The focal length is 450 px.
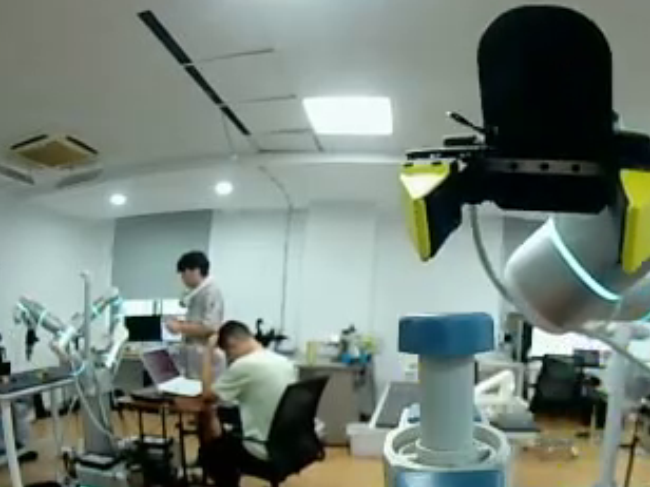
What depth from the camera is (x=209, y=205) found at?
565.7 cm

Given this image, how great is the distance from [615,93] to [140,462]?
354.0 centimetres

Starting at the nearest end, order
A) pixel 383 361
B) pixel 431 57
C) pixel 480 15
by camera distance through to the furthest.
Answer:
1. pixel 480 15
2. pixel 431 57
3. pixel 383 361

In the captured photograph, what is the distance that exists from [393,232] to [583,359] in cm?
271.2

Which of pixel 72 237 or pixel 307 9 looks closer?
pixel 307 9

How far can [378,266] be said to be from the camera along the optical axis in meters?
5.37

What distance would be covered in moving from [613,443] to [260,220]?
4.72 meters

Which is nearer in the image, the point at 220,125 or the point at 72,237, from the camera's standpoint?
the point at 220,125

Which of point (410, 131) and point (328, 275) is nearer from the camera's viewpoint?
point (410, 131)

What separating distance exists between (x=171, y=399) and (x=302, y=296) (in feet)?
10.13

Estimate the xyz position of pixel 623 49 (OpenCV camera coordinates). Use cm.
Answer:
(136.9, -111.1, 177.6)

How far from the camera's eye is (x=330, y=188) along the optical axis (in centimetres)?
490.9

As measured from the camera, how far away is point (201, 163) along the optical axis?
162.47 inches

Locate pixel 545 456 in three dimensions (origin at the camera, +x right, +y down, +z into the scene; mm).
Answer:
(1924, 1853, 3279)

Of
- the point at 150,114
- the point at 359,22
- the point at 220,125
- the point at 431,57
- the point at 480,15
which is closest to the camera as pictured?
the point at 480,15

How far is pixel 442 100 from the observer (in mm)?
2870

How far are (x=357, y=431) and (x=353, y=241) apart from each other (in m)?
2.40

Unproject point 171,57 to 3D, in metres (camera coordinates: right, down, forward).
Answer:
(-0.944, -1.129, 2.396)

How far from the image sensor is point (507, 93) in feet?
0.66

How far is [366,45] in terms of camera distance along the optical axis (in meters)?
2.30

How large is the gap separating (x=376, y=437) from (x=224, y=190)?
308.0 centimetres

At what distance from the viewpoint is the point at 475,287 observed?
5.21m

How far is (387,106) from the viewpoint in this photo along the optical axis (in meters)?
2.96
